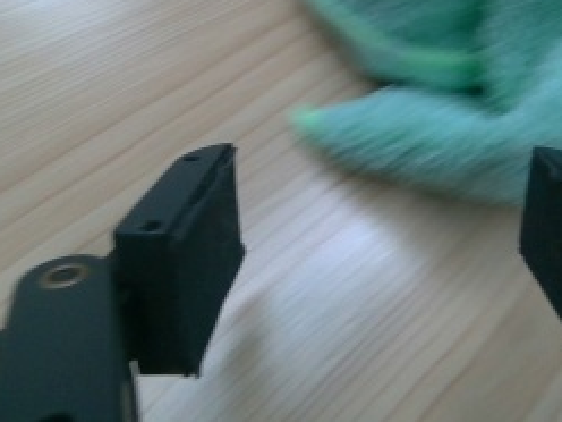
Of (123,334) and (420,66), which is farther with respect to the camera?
(420,66)

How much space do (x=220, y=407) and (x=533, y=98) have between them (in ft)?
0.39

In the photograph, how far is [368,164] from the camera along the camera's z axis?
0.15 meters

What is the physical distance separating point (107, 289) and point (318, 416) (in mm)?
67

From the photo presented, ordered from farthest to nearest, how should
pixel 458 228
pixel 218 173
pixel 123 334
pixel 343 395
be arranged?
1. pixel 458 228
2. pixel 343 395
3. pixel 218 173
4. pixel 123 334

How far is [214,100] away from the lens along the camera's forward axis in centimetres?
16.4

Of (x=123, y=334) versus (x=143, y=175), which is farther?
(x=143, y=175)

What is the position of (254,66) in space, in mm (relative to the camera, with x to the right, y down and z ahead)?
(-9, -50, 171)

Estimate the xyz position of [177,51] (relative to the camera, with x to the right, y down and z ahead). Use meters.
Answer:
(-0.035, -0.056, 0.176)

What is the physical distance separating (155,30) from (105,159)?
2.24 inches

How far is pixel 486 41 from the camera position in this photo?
14.9 centimetres

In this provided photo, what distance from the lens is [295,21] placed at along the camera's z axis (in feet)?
0.60

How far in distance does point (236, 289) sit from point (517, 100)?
99 millimetres

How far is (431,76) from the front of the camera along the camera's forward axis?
0.15 meters

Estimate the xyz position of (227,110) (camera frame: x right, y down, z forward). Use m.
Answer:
(-0.017, -0.033, 0.162)

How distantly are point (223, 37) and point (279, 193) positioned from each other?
0.07 metres

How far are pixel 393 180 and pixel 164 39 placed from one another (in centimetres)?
9.6

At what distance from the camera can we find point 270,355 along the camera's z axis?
4.88 inches

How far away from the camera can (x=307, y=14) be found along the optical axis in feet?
0.60

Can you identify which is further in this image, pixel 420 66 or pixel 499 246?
pixel 420 66

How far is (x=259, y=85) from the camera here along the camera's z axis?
0.17 meters

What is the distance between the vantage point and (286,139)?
0.511ft

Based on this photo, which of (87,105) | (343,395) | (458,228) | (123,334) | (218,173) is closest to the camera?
(123,334)
